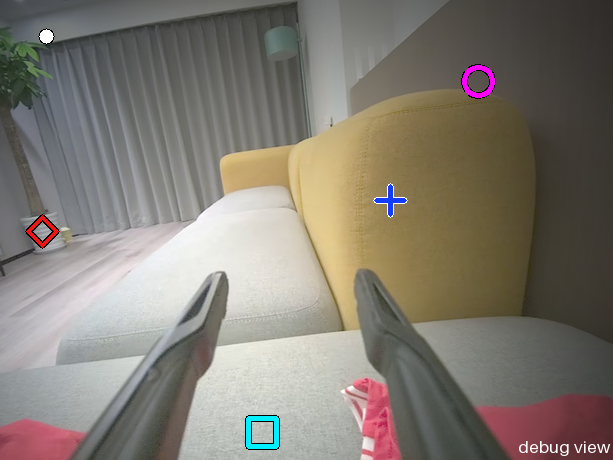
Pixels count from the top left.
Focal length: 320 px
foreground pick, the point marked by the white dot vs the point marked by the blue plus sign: point marked by the blue plus sign
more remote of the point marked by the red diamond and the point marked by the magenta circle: point marked by the red diamond
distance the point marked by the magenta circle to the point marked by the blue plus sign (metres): 0.4
